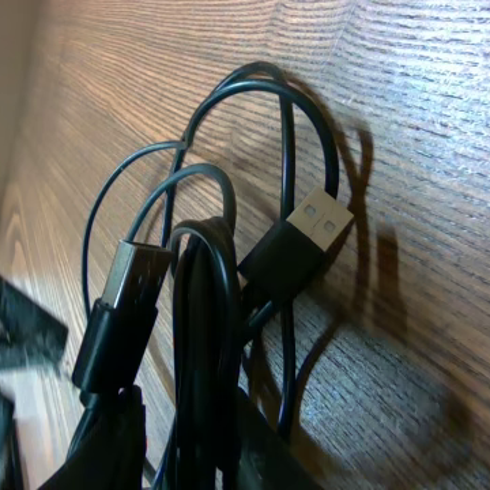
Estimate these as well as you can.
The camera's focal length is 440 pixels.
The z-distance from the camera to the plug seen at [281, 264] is 10.3 cm.
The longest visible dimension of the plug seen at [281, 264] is 2.8 cm.
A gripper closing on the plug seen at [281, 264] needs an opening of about 1.4 cm.
